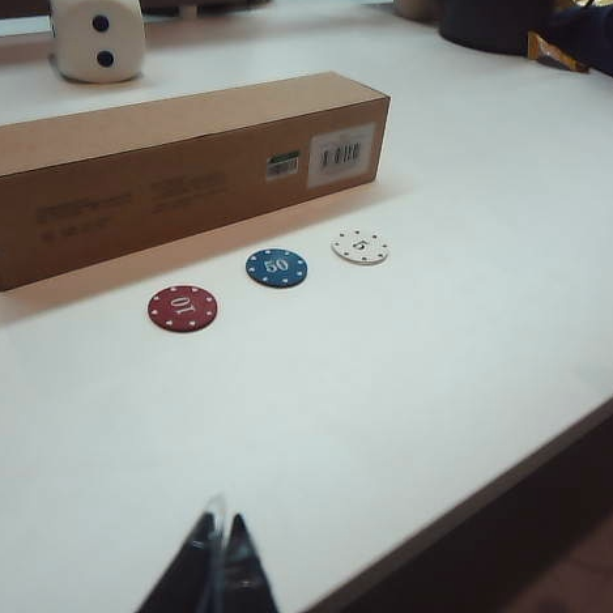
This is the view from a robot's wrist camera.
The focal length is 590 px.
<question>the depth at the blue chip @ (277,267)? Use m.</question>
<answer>0.371 m</answer>
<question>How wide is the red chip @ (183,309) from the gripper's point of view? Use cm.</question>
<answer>3.8 cm</answer>
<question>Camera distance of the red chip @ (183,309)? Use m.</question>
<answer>0.332 m</answer>
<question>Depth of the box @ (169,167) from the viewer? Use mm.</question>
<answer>358 mm</answer>
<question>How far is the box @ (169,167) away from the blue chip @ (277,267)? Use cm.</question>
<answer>8.9 cm</answer>
